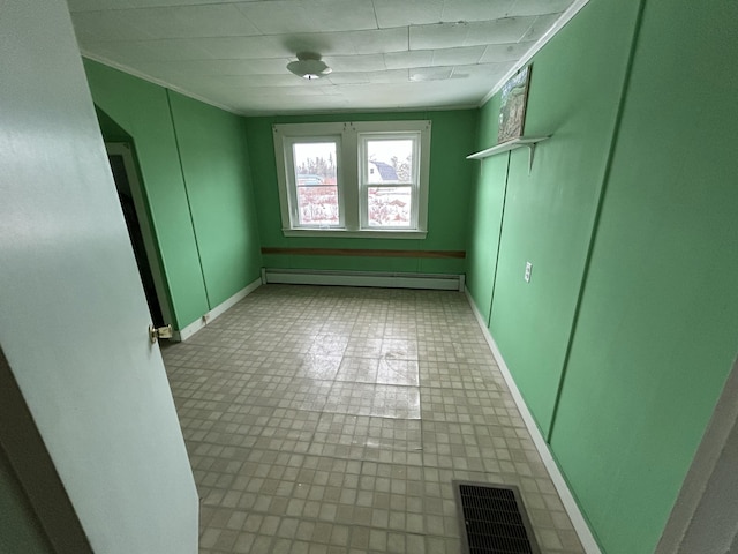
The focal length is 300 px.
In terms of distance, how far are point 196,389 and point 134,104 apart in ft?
7.52

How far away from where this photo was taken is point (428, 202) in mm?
3928

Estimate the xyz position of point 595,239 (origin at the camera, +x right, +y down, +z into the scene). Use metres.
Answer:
(0.96, -0.16, 1.26)

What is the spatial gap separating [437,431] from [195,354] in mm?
2193

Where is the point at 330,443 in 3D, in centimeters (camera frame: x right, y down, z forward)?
(-23, 100, 178)

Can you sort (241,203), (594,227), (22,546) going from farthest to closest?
(241,203) → (594,227) → (22,546)

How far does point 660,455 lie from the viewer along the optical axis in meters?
0.89

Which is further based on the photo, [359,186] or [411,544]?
[359,186]

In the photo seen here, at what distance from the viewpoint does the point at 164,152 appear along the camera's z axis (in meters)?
2.66

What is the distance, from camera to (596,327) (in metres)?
1.23

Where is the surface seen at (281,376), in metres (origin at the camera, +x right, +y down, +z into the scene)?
(-0.70, 0.80, 2.38)

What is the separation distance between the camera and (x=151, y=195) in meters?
2.53

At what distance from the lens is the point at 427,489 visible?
1.52 meters

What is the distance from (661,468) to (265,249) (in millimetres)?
4402

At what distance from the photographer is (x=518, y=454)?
170 cm

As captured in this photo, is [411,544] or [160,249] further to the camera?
[160,249]

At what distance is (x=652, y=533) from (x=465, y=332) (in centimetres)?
215

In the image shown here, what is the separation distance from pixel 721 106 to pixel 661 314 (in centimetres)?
57

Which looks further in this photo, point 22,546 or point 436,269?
point 436,269

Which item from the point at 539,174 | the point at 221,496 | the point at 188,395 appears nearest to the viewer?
the point at 221,496

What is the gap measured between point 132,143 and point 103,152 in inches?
81.3

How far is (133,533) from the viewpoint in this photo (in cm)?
81

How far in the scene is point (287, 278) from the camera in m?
4.50
